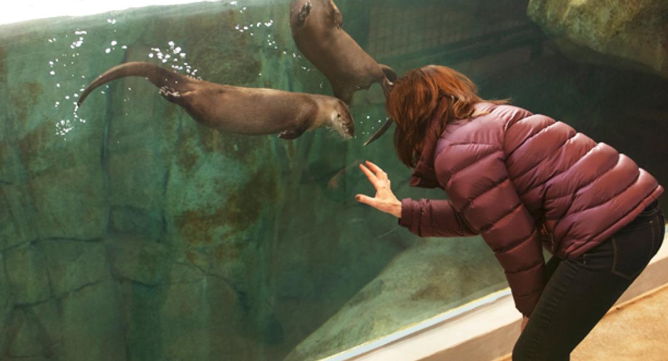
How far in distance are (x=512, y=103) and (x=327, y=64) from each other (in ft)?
3.22

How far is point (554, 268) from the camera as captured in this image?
248 centimetres

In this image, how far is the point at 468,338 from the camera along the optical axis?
134 inches

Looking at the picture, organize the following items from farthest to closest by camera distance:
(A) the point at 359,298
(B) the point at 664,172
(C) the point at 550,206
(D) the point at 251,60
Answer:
(B) the point at 664,172 → (A) the point at 359,298 → (D) the point at 251,60 → (C) the point at 550,206

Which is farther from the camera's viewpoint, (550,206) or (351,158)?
(351,158)

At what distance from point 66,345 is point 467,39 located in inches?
72.6

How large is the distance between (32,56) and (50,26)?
0.31 ft

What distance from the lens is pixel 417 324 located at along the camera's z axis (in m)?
3.39

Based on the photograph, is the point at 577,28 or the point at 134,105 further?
the point at 577,28

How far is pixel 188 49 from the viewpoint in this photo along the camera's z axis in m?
2.49

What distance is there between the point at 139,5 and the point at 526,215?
125 centimetres

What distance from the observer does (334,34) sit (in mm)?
2787

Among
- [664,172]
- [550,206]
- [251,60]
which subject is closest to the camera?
[550,206]

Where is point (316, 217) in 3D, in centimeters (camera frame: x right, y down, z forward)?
(-6, 14, 296)

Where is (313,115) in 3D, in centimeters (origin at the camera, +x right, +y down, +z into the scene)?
(-7, -23, 283)

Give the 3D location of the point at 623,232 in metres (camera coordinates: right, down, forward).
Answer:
(0.80, 0.14, 2.23)

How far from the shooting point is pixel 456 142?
2.17 m

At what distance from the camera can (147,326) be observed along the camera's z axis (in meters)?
2.65

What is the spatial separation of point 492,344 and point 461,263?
1.22ft

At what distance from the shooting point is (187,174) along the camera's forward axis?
2616 millimetres

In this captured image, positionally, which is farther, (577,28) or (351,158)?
(577,28)

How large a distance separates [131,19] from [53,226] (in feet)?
2.12

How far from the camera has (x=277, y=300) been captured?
9.57 ft
